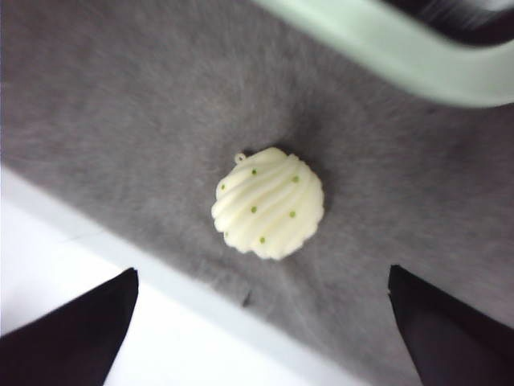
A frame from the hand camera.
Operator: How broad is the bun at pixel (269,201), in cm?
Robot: 5.4 centimetres or so.
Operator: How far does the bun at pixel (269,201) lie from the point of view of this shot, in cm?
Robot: 17.1 centimetres.
